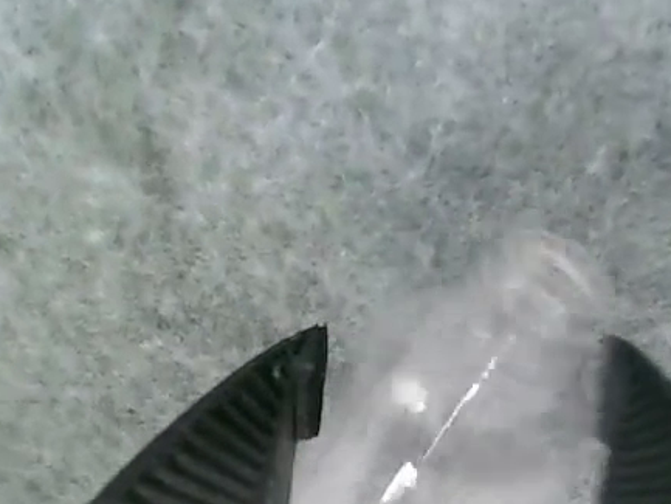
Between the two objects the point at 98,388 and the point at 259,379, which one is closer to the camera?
the point at 259,379

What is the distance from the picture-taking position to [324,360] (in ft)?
0.42

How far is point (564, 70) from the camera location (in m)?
0.13

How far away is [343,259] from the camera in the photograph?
0.15m

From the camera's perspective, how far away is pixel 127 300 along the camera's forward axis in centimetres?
15.5

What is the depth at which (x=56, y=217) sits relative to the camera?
149 mm

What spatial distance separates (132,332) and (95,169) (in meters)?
0.04

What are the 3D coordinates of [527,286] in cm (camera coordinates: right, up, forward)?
(4.1, -0.7, 14.5)

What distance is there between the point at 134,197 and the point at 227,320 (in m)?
0.03

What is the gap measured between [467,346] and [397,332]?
1.6 cm

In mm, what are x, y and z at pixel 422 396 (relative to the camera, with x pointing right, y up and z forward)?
(20, -33, 159)

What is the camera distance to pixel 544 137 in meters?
0.13

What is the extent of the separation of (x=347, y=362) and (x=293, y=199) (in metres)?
0.04

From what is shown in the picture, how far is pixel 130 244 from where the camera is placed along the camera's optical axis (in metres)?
0.15

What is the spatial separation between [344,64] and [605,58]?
4.8 centimetres

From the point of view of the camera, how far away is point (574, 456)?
162mm

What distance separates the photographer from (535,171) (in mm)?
135

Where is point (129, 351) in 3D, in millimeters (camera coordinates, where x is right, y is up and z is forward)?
(-45, -22, 160)

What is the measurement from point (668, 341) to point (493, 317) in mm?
39

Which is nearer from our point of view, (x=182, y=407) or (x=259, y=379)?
(x=259, y=379)
